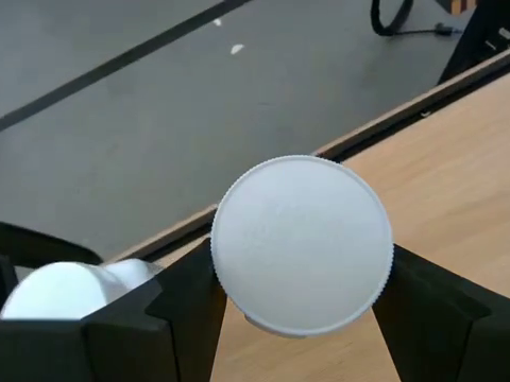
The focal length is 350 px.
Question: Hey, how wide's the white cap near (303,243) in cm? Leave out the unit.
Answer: 4.3

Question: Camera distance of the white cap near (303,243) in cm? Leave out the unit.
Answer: 8.2

